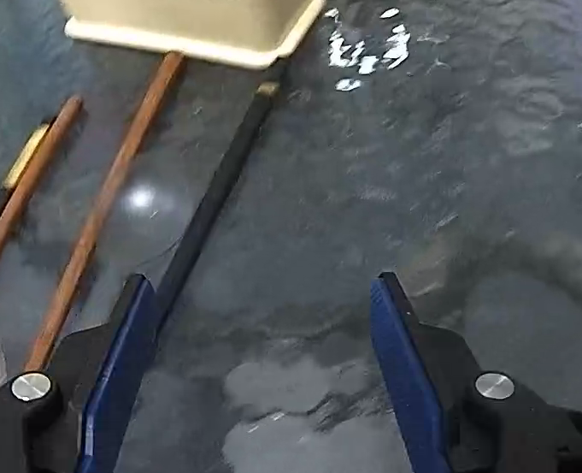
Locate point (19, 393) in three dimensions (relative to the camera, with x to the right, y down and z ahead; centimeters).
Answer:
(-4.2, 2.7, 7.4)

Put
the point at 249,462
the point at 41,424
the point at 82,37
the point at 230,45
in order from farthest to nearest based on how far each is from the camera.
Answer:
the point at 82,37 → the point at 230,45 → the point at 249,462 → the point at 41,424

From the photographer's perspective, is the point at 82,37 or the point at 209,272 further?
the point at 82,37

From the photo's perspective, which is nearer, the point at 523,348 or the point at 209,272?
the point at 523,348

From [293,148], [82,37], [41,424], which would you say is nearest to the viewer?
[41,424]

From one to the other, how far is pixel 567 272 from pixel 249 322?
102mm

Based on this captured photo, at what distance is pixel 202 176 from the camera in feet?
0.62

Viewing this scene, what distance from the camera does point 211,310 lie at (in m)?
0.16

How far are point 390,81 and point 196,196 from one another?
0.303 ft

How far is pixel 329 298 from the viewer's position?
0.16 meters

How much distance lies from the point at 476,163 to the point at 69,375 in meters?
0.15

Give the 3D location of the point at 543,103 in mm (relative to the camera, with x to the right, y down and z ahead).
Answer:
(103, -50, 192)

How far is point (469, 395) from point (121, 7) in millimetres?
222

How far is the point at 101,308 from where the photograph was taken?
164 mm

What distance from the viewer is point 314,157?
19.0 cm

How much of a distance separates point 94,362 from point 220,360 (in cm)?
6.9

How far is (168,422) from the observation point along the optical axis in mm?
143

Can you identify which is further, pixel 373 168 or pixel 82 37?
pixel 82 37

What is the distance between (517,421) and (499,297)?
0.09 meters

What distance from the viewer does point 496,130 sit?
7.39 inches

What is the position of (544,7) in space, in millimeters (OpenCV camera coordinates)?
(131, -110, 226)

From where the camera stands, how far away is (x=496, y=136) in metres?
0.19

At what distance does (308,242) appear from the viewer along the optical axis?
0.17m
